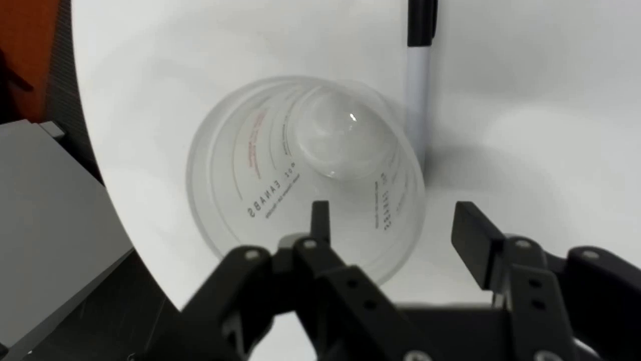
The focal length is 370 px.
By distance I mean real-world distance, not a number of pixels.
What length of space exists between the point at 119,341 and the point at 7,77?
40.47 inches

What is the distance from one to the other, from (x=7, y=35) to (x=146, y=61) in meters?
1.20

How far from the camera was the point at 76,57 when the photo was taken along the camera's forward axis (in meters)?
0.26

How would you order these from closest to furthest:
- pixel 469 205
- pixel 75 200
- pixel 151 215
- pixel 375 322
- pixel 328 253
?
pixel 375 322 → pixel 328 253 → pixel 469 205 → pixel 151 215 → pixel 75 200

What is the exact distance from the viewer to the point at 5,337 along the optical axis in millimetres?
785

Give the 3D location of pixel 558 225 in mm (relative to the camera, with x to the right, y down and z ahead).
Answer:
(153, 29, 240)

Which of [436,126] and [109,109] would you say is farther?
[109,109]

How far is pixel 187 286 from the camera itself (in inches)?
13.08

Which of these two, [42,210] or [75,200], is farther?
[75,200]

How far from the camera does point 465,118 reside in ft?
0.74

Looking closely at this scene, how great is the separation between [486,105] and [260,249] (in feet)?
0.56

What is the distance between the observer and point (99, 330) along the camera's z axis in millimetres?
1471

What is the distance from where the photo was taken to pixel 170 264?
1.070ft

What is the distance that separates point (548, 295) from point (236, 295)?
0.08 m

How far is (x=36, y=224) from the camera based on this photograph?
93.7 cm

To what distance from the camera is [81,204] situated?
1059 millimetres

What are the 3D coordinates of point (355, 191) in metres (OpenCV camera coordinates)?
(0.022, 0.007, 0.252)

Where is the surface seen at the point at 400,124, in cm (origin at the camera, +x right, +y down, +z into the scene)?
(4.9, -3.6, 23.4)

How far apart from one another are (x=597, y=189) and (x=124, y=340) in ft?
5.53

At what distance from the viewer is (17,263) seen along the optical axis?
2.835ft

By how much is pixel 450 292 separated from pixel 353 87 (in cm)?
16.7

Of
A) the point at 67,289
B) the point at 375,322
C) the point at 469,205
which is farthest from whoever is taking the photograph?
the point at 67,289

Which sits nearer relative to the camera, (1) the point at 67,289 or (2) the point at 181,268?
(2) the point at 181,268
